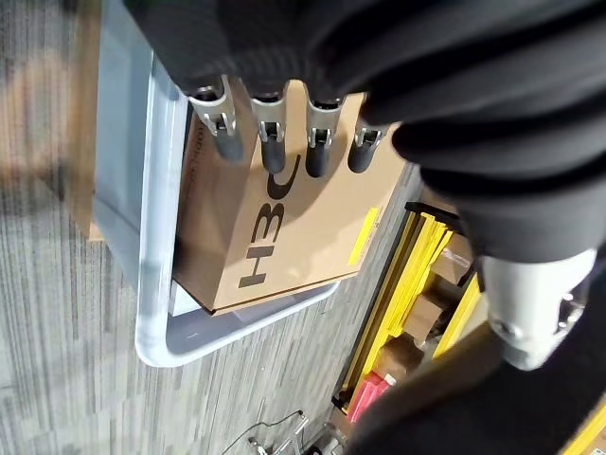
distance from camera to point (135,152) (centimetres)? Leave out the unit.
35.5

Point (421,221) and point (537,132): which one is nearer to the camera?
point (537,132)

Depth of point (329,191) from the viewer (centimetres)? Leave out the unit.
34.5

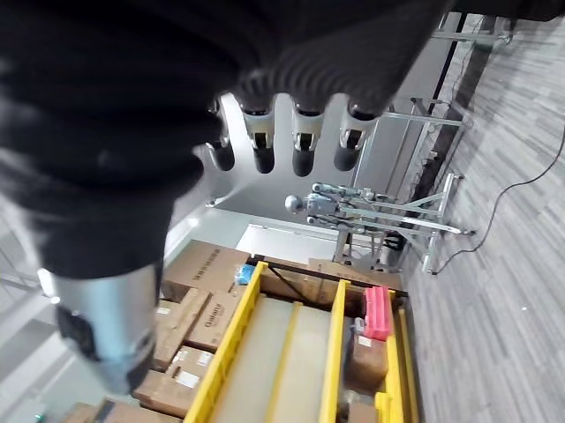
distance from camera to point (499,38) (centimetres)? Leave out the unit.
159.9

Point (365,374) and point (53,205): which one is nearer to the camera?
point (53,205)

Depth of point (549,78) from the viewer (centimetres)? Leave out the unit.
118.4

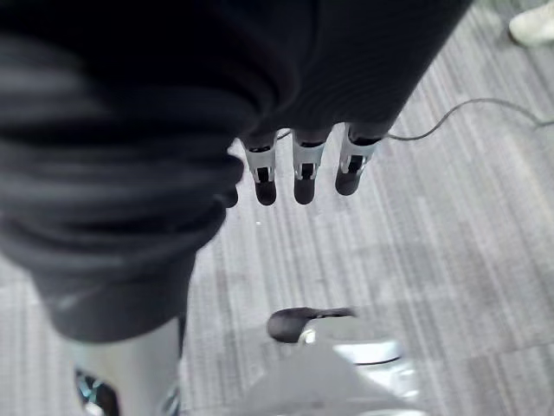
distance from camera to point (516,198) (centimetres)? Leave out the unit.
63.9

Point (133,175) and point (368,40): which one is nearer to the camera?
point (133,175)

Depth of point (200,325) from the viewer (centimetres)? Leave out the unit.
61.5

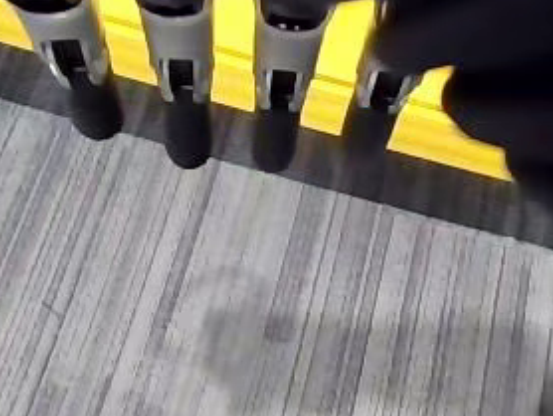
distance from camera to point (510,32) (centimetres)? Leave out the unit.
6.5

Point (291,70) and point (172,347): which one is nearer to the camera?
point (291,70)

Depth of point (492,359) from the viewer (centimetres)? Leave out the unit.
61.7

